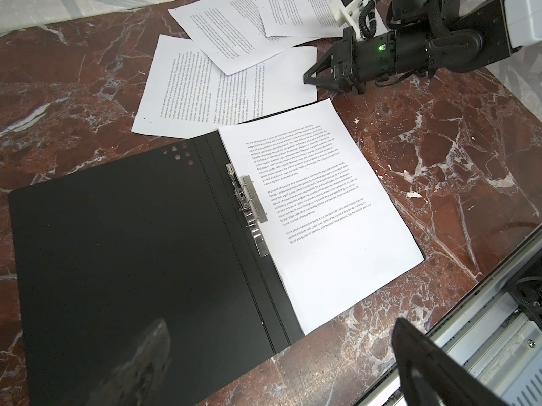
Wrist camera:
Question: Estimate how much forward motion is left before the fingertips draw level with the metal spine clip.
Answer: 226 mm

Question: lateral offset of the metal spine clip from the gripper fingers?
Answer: left 35 mm

